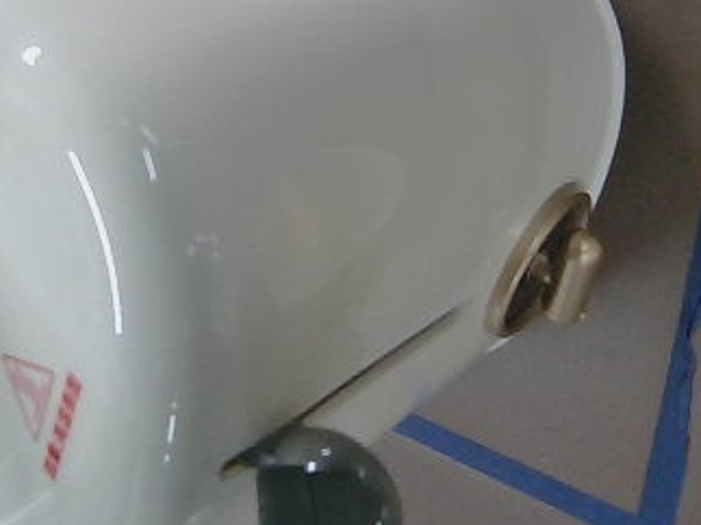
### depth of the spot at (92, 246)
5.7 inches

### depth from camera for the spot at (595, 142)
9.4 inches

### The spot at (513, 207) or the spot at (196, 387): which one is farther away from the camera?
the spot at (513, 207)

### Estimate how far from the lens the spot at (400, 285) is.
7.3 inches

### How far off is the spot at (491, 16) from whoever took this picture?
8.1 inches

